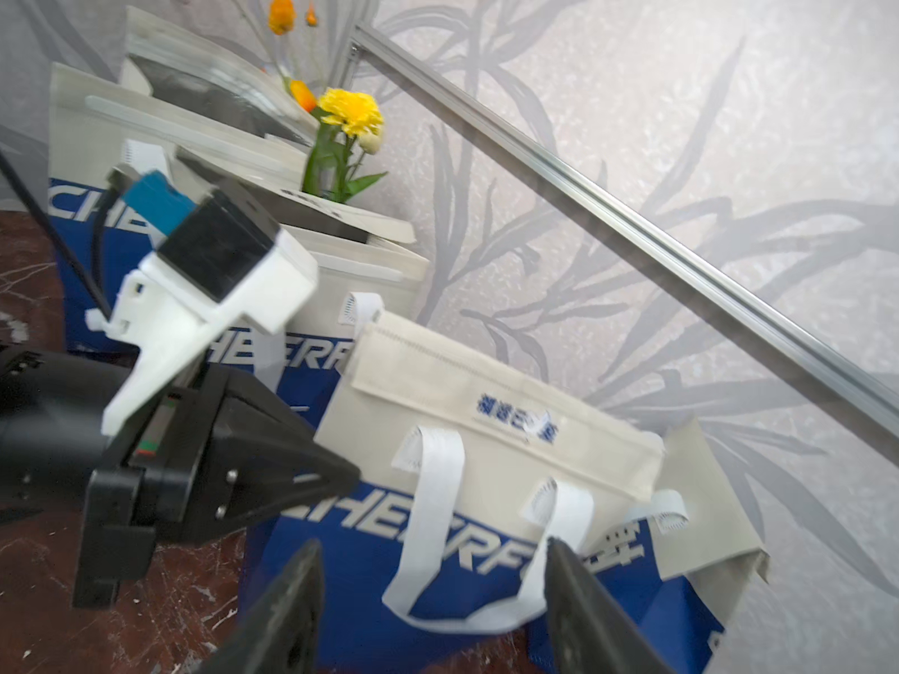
> Work out how far left or right the white strap @ 505,614 is from the claw.
Right by 0.046 m.
> Suppose you drive the end effector forward by 0.06 m. Would you still come up short of the white strap @ 505,614?
Yep.
> What up/down adjustment of the end effector, in its own frame, centers it on the white strap @ 505,614?
Down by 0.166 m.
